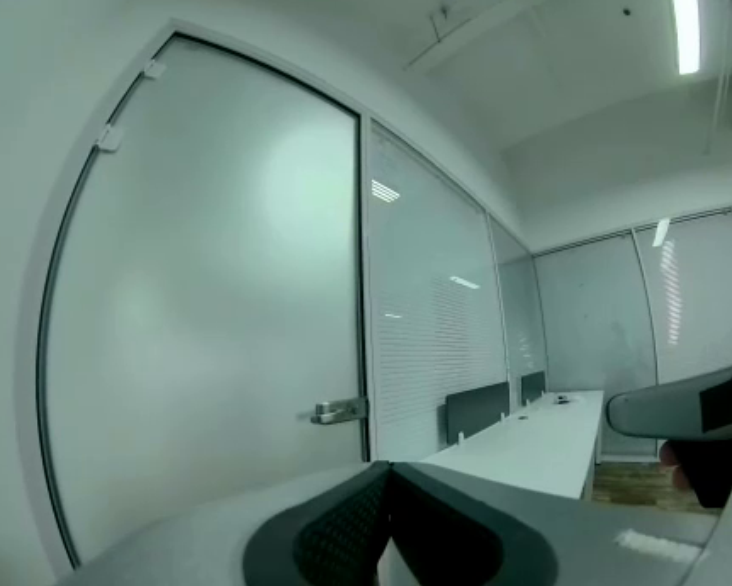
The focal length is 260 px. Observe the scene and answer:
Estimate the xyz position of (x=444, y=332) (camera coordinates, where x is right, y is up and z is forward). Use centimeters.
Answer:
(36.4, -17.6, 114.7)

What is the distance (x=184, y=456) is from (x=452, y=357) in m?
1.09

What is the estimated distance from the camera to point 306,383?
678mm

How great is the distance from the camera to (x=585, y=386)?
74.14 inches

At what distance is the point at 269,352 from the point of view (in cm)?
63.9

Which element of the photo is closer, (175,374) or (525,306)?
(175,374)

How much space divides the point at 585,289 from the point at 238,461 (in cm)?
300.2

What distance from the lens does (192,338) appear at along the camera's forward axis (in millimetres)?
531

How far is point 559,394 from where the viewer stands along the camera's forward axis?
1830 mm

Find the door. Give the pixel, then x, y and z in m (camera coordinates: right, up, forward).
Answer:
(211, 299), at (-0.377, -0.006, 0.583)

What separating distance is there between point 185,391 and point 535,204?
3.37 meters

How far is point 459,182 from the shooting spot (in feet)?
5.29

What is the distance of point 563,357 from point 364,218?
2468 mm

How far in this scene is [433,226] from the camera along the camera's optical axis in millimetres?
1304

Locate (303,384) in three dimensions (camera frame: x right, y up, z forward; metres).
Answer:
(-0.178, -0.251, 0.671)

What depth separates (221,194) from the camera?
2.175ft

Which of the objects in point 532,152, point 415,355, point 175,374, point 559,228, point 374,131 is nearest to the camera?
point 175,374

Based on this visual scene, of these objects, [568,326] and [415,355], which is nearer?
[415,355]
